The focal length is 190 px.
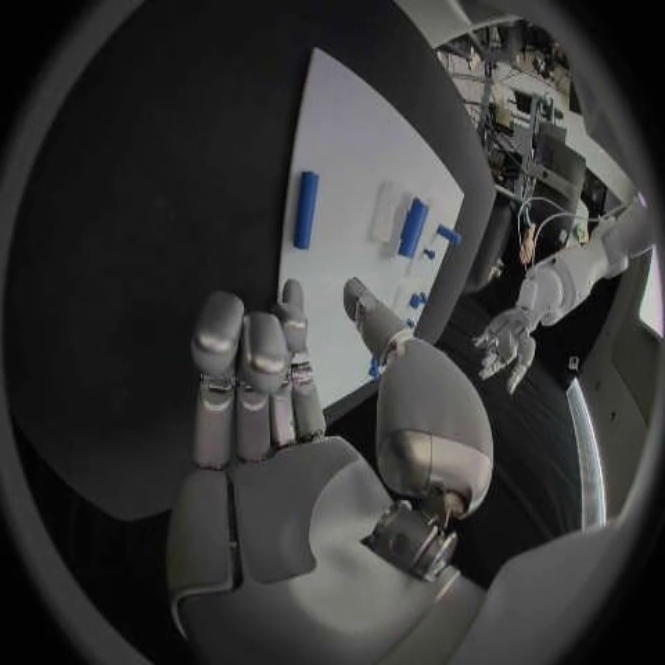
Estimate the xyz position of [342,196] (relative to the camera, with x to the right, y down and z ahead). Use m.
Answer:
(0.014, -0.101, 0.155)

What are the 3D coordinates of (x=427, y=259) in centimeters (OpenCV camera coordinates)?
(18.7, -10.7, 31.0)

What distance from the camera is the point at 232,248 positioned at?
0.421 ft

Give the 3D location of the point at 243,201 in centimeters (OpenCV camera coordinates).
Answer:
(-6.2, -7.7, 11.6)

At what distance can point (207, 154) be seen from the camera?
0.085 metres

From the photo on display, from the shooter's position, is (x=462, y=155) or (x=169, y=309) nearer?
(x=169, y=309)

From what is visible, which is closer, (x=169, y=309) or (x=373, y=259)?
(x=169, y=309)

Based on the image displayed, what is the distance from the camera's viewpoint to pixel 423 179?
0.201 meters

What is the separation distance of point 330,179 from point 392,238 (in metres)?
0.119

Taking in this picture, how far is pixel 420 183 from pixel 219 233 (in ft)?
0.803

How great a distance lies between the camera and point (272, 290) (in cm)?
16.8

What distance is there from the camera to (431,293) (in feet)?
1.398

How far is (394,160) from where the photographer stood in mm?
163

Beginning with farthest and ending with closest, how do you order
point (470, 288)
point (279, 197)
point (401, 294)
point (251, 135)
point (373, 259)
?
point (470, 288) > point (401, 294) > point (373, 259) > point (279, 197) > point (251, 135)

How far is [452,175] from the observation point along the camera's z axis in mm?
244

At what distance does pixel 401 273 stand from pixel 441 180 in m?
0.143

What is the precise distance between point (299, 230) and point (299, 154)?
49 millimetres

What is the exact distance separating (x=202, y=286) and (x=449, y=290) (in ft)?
2.153

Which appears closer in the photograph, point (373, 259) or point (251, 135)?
point (251, 135)

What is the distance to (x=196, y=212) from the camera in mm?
100

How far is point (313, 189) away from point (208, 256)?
3.50 inches

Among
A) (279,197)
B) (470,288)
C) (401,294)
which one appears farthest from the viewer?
(470,288)

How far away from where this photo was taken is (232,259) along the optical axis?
0.435ft
